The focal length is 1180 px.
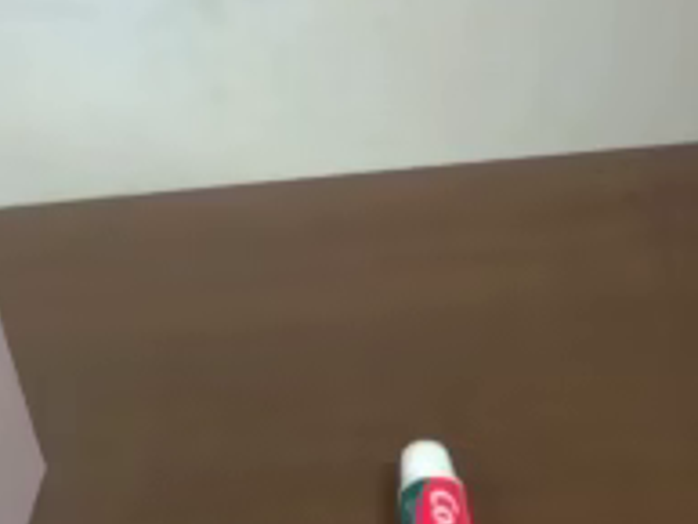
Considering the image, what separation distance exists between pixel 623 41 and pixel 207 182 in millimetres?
230

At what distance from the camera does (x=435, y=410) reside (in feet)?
1.406

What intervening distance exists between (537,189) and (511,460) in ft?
0.727

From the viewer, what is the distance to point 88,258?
574 mm

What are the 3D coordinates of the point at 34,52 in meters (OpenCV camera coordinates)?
(-0.161, -0.107, 0.608)

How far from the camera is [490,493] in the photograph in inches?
15.04

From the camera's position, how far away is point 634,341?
0.455m

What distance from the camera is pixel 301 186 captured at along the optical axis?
62.5cm

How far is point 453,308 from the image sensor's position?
0.493 meters

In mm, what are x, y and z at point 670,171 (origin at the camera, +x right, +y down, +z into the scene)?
(162, -45, 594)

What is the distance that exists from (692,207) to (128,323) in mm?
267

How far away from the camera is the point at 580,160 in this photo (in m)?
0.616

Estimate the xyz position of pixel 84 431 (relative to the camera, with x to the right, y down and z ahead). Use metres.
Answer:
(-0.099, 0.065, 0.441)

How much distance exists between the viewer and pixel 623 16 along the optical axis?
59.7 cm

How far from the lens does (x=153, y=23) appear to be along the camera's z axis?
1.972ft
